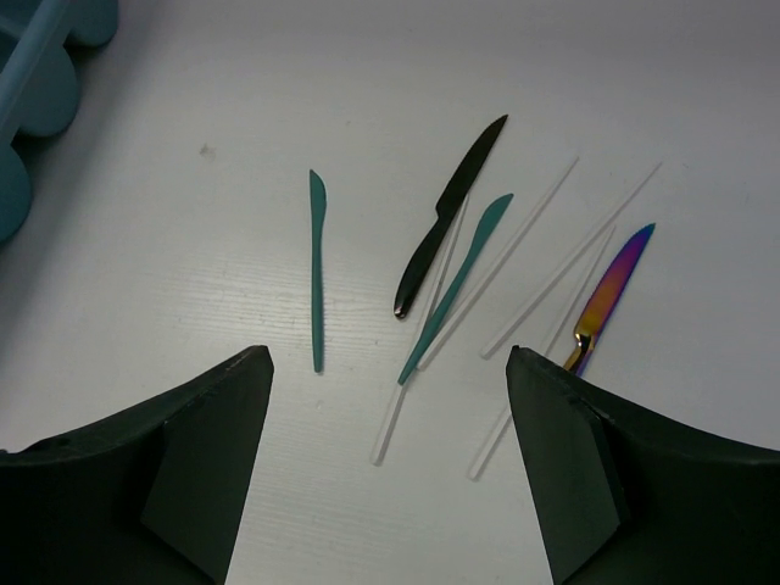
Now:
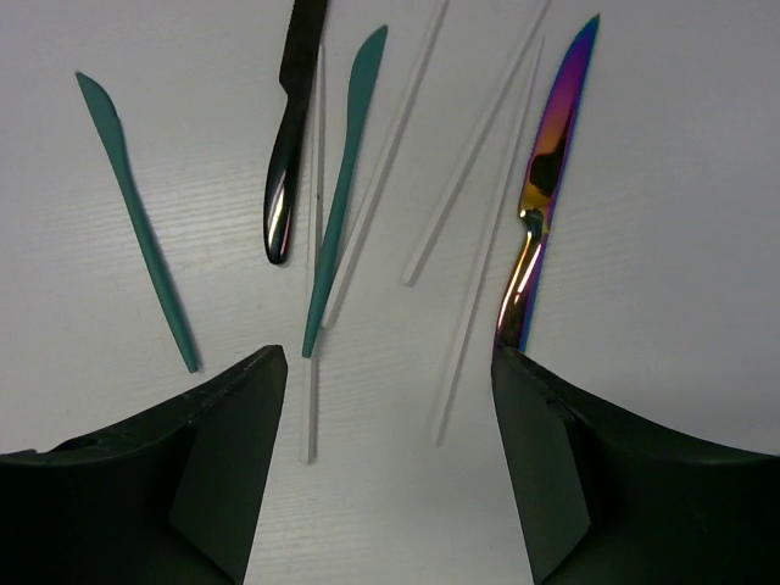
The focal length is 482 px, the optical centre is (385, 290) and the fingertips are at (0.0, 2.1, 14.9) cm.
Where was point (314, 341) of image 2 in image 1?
[408, 375]
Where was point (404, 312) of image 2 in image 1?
[476, 375]
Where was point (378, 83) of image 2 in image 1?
[498, 226]
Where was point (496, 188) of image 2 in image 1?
[562, 311]
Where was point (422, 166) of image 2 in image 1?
[514, 284]
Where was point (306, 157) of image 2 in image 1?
[438, 258]
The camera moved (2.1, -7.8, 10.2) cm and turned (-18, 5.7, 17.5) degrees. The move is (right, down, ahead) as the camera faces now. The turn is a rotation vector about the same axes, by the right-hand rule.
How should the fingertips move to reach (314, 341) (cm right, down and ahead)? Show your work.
Same point in image 1: (408, 375)
Lens distortion: small
Corrected for the turn = (408, 375) rotated by (18, -5.7, -17.5) degrees = (362, 221)
Disparity in y = 221 - 341 = -120 px
Pixels from centre = 221 - 290 = -69 px
Depth = (focal length * move down - pixels from centre * move ahead) / disparity = (482 * (-7.8) - (-69) * 10.2) / (-120) = (-3759.6 - (-703.8)) / (-120) = -3055.8 / (-120) = 25.5 cm
Right of the camera = (x - centre x) * depth / focal length = (314 - 385) * 25.5 / 482 = -3.8 cm
Down from the camera = (y - centre y) * depth / focal length = (341 - 290) * 25.5 / 482 = 2.7 cm
From the fingertips = (right, down, depth) - fingertips = (-3.8, 2.7, 25.5) - (0.0, 2.1, 14.9) = (-3.8, 0.6, 10.6) cm
Between the fingers? no
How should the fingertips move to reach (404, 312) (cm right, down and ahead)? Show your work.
Same point in image 1: (476, 375)
Lens distortion: small
Corrected for the turn = (476, 375) rotated by (18, -5.7, -17.5) degrees = (426, 201)
Disparity in y = 201 - 312 = -111 px
Pixels from centre = 201 - 290 = -89 px
Depth = (focal length * move down - pixels from centre * move ahead) / disparity = (482 * (-7.8) - (-89) * 10.2) / (-111) = (-3759.6 - (-907.8)) / (-111) = -2851.8 / (-111) = 25.7 cm
Right of the camera = (x - centre x) * depth / focal length = (404 - 385) * 25.7 / 482 = 1.0 cm
Down from the camera = (y - centre y) * depth / focal length = (312 - 290) * 25.7 / 482 = 1.2 cm
From the fingertips = (right, down, depth) - fingertips = (1.0, 1.2, 25.7) - (0.0, 2.1, 14.9) = (1.0, -0.9, 10.8) cm
Between the fingers? no
